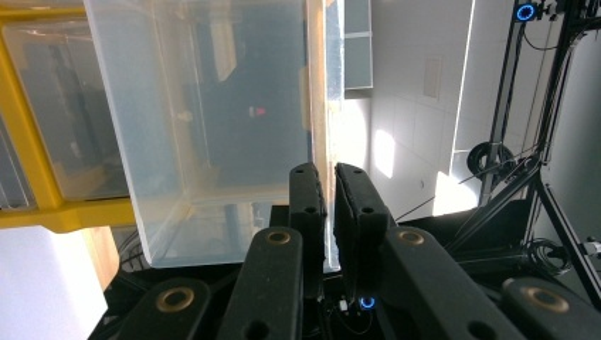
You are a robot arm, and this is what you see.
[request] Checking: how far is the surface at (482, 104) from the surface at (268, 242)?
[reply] 2.18 m
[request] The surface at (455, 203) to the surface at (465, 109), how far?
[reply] 0.62 m
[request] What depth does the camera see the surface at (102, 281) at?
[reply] 0.47 m
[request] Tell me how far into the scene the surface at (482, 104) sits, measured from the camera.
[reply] 1.88 m
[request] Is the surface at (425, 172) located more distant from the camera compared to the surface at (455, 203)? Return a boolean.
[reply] true
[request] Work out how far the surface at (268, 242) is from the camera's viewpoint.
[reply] 0.07 m
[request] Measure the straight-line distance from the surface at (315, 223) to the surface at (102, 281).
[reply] 0.53 m
